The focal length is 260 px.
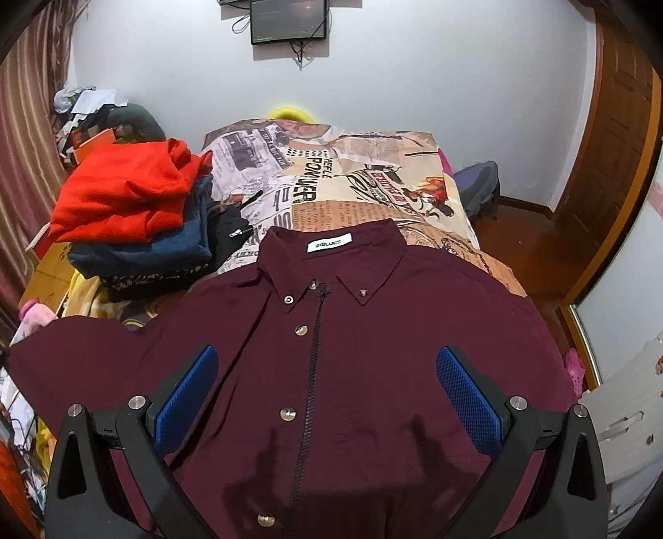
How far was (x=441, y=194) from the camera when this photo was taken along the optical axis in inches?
24.90

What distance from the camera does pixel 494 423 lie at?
0.057 m

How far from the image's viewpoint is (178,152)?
0.327m

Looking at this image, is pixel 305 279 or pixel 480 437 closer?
pixel 480 437

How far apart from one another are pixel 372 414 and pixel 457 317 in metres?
0.146

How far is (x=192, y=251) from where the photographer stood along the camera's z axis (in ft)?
1.036

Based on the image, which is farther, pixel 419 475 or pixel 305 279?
pixel 305 279

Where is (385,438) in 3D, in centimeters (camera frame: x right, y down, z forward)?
(4.1, 12.4, 15.7)

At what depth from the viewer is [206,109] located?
1226 mm

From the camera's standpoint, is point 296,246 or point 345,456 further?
point 296,246

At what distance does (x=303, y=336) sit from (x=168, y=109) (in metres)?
1.755

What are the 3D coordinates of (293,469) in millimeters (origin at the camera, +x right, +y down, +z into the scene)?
(-27, 146, 146)

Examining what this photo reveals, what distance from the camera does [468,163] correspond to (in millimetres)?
1475

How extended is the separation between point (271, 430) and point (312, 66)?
1543mm

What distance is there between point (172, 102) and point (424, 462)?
6.206 feet

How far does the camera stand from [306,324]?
0.264 m

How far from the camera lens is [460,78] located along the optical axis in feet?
3.499

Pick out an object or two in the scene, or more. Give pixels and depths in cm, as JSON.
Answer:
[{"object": "maroon shirt", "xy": [354, 354], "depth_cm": 22.6}]
